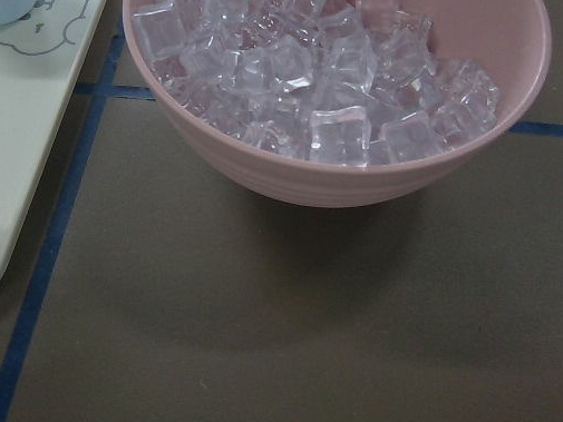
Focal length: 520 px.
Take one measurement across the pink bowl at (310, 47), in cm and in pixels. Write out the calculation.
Actual size ≈ 19.2 cm
Edge pixels: (129, 47), (550, 47)
Size in pixels = 550 − 129 = 421 px
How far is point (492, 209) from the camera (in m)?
0.296
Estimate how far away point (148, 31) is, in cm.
24.8
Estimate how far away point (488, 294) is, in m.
0.268
